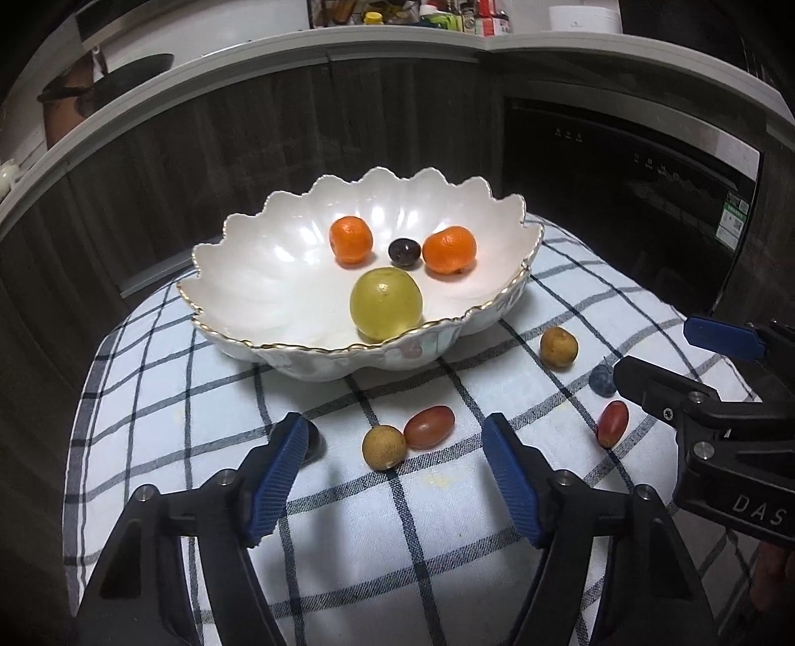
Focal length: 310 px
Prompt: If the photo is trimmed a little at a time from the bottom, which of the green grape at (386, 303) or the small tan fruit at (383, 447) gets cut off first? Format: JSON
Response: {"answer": "the small tan fruit"}

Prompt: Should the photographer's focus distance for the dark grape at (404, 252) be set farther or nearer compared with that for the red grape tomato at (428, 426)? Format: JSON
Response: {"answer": "farther"}

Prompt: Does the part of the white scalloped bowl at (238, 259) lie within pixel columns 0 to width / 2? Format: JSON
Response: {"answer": "yes"}

